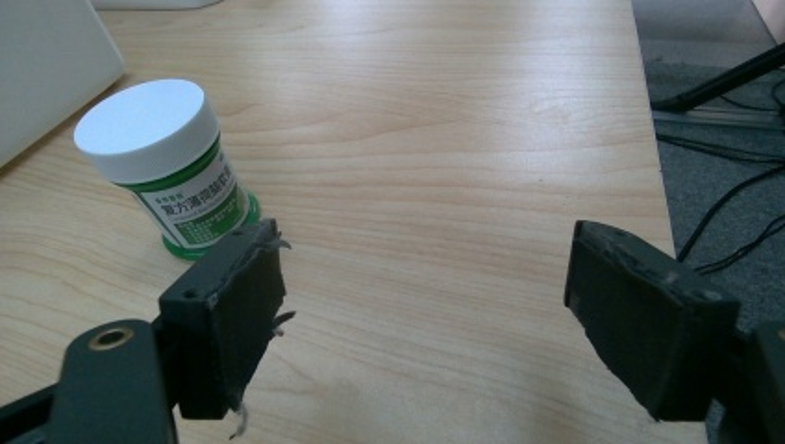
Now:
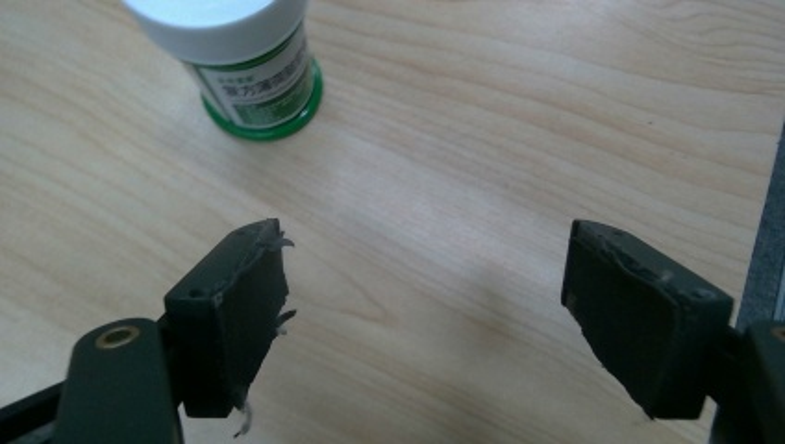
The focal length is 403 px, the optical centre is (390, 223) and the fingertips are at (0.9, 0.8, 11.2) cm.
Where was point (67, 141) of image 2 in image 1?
[51, 290]
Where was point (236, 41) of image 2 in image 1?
[163, 155]
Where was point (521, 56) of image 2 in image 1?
[419, 160]
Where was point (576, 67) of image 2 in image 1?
[465, 157]
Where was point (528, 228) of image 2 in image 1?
[447, 281]
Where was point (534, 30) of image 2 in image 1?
[426, 142]
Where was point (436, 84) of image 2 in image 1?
[351, 192]
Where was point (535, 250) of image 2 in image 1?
[456, 299]
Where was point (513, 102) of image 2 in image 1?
[417, 191]
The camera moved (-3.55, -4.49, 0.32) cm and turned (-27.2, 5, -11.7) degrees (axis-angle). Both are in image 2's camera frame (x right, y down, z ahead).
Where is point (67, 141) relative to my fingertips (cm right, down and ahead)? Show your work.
Same point in image 1: (51, 290)
Lens distortion: small
Without the rotation = (51, 290) rotated by (27.2, -5, 11.7) degrees = (-33, 3)
Parallax in y = 3 − 141 = -138 px
Pixels from centre = 3 − 223 = -220 px
Depth = (focal length × move down − pixels from centre × move ahead) / parallax = (403 × (-4.49) − (-220) × 0.32) / (-138) = (-1809.47 − (-70.4)) / (-138) = -1739.07 / (-138) = 12.6 cm
Right of the camera = (x − centre x) × depth / focal length = (67 − 390) × 12.6 / 403 = -10.1 cm
Down from the camera = (y − centre y) × depth / focal length = (141 − 223) × 12.6 / 403 = -2.6 cm
From the fingertips = (right, down, depth) − fingertips = (-10.1, -2.6, 12.6) − (0.9, 0.8, 11.2) = (-11.0, -3.4, 1.4) cm
Between the fingers? no
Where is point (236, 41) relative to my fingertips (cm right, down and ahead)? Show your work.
Same point in image 1: (163, 155)
Lens distortion: small
Without the rotation = (163, 155) rotated by (27.2, -5, 11.7) degrees = (90, -163)
Parallax in y = -163 − 41 = -204 px
Pixels from centre = -163 − 223 = -386 px
Depth = (focal length × move down − pixels from centre × move ahead) / parallax = (403 × (-4.49) − (-386) × 0.32) / (-204) = (-1809.47 − (-123.52)) / (-204) = -1685.95 / (-204) = 8.3 cm
Right of the camera = (x − centre x) × depth / focal length = (236 − 390) × 8.3 / 403 = -3.2 cm
Down from the camera = (y − centre y) × depth / focal length = (41 − 223) × 8.3 / 403 = -3.7 cm
From the fingertips = (right, down, depth) − fingertips = (-3.2, -3.7, 8.3) − (0.9, 0.8, 11.2) = (-4.1, -4.5, -2.9) cm
Between the fingers? no
